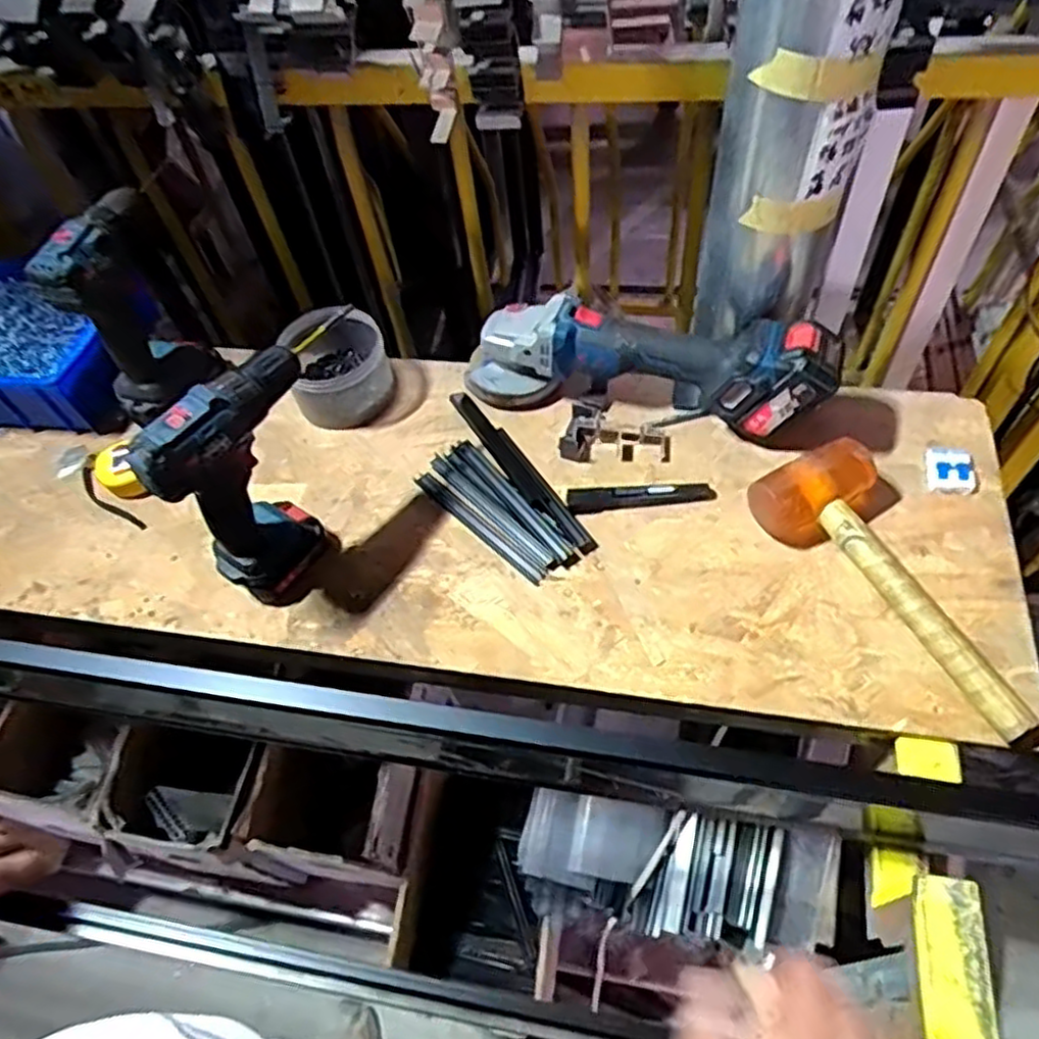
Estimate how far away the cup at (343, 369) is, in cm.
86.1
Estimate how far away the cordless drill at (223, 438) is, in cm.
68.0
